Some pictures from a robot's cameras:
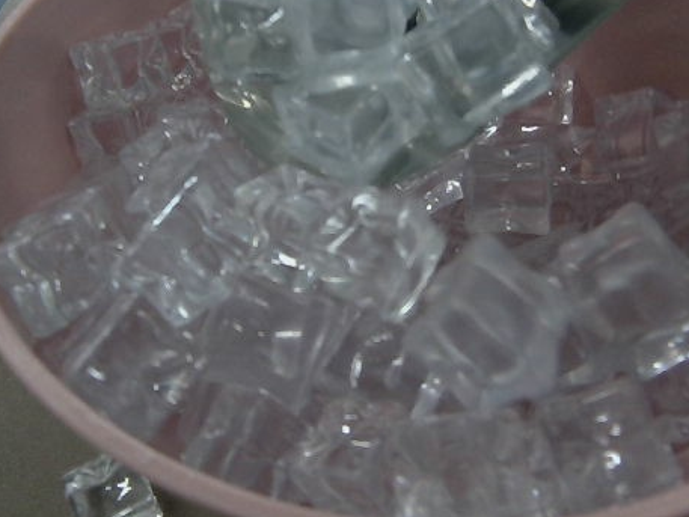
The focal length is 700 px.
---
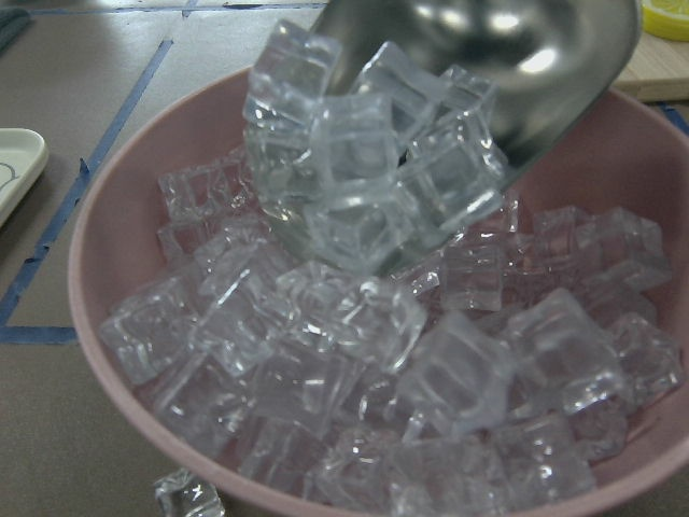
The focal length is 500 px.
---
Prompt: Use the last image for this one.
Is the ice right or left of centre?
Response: right

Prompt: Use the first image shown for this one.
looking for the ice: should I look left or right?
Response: right

